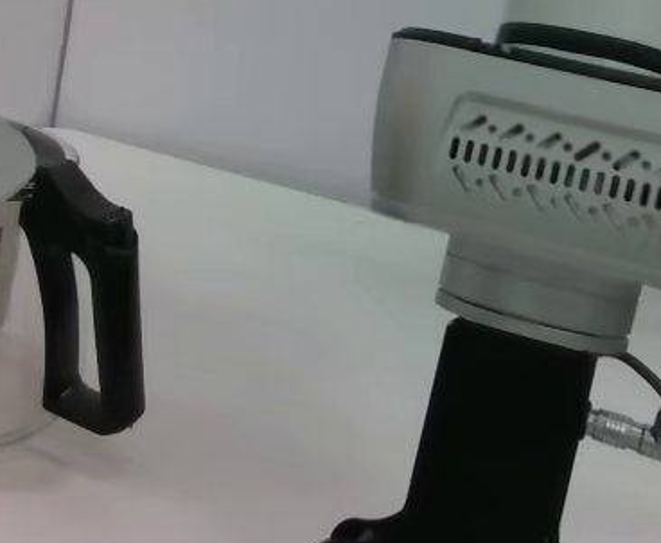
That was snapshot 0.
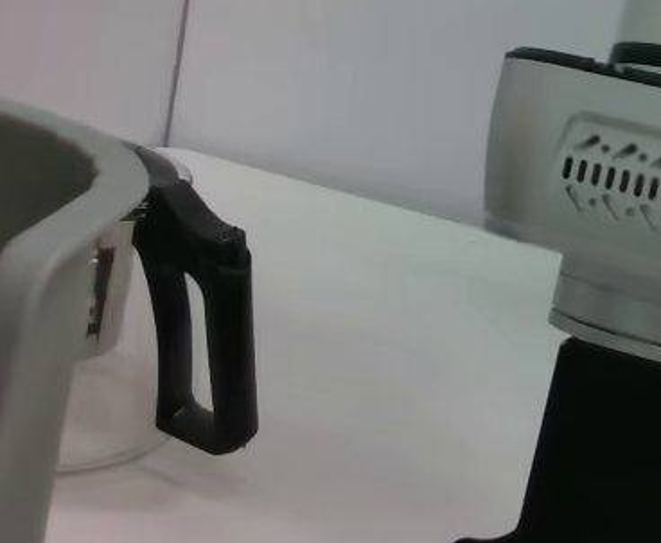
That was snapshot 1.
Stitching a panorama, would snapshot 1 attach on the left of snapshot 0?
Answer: Yes.
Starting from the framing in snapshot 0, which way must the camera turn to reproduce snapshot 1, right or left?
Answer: Left.
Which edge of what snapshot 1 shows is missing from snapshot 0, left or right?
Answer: Left.
